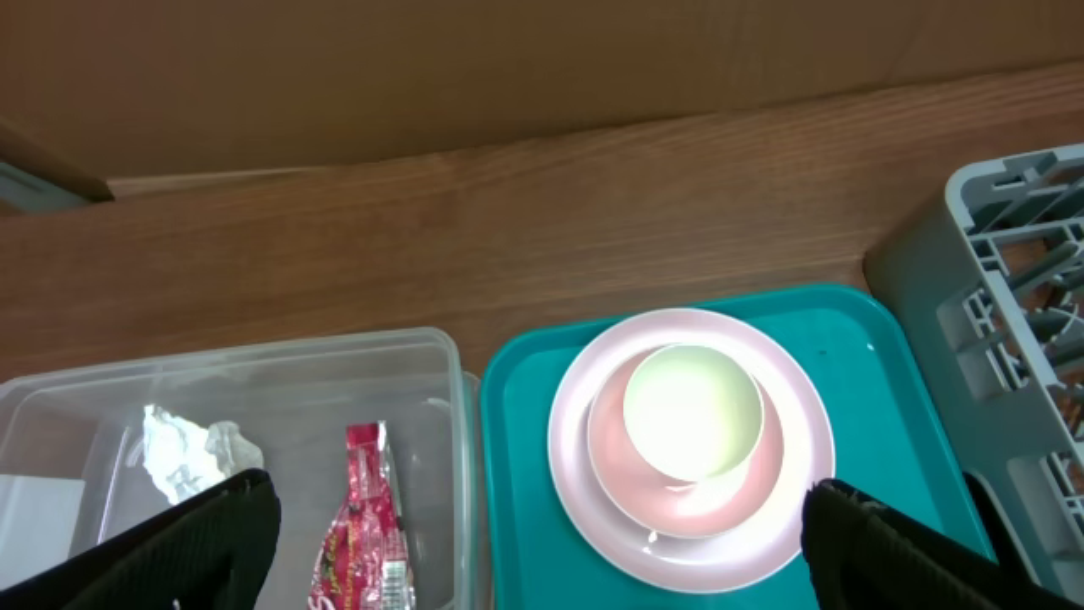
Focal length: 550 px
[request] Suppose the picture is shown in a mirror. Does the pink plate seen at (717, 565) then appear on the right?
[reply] no
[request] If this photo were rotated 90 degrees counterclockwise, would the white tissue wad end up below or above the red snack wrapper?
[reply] below
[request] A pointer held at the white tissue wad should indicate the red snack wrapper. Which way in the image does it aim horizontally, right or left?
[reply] right
